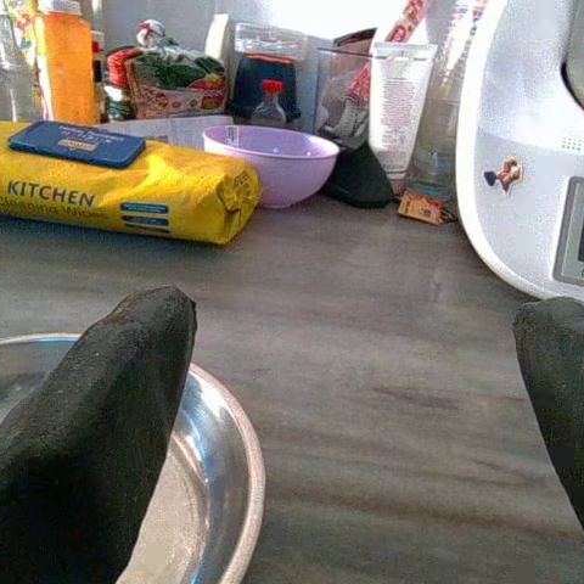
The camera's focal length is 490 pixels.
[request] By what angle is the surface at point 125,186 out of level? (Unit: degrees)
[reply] 22
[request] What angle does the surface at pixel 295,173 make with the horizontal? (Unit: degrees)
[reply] 65
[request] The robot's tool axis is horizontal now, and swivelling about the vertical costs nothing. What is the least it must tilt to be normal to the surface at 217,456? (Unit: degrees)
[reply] 36
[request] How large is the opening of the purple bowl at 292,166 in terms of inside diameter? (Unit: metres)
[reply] 0.132
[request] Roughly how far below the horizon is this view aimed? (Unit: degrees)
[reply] 28
